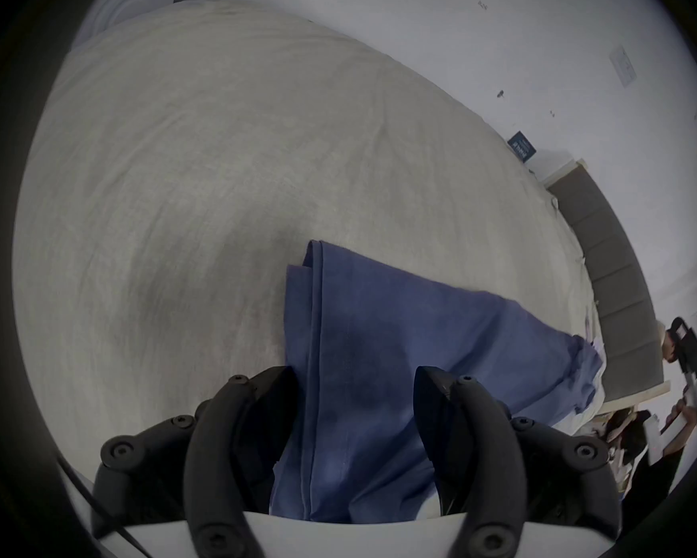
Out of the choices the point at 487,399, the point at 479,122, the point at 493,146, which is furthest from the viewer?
the point at 479,122

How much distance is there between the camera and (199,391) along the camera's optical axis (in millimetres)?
79

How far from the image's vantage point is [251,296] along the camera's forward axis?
0.105 metres

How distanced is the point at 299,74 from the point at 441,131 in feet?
0.829

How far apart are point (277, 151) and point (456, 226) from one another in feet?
0.599

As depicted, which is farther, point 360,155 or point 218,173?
point 360,155

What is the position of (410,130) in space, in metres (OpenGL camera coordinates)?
(0.082, 0.197, -0.251)

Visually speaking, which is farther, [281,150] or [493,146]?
[493,146]

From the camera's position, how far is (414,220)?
18.1cm

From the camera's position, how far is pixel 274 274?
0.376 feet

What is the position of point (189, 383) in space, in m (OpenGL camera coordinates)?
(-0.071, -0.047, -0.078)

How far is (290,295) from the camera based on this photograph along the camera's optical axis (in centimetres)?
11.3

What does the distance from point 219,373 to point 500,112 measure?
4.191 ft

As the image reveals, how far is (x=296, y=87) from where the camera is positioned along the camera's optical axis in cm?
18.3

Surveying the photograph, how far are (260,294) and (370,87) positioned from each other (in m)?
0.341

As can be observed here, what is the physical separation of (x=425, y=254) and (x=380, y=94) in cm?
27.4

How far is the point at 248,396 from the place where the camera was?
0.073 m

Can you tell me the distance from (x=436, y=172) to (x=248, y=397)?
0.275 m

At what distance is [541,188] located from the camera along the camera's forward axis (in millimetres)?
746

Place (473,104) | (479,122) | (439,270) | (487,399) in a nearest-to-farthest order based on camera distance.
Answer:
1. (487,399)
2. (439,270)
3. (479,122)
4. (473,104)

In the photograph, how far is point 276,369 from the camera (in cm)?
9.6

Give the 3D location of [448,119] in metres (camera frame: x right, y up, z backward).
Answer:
(0.218, 0.351, -0.385)

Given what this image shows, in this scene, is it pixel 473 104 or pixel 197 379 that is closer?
pixel 197 379
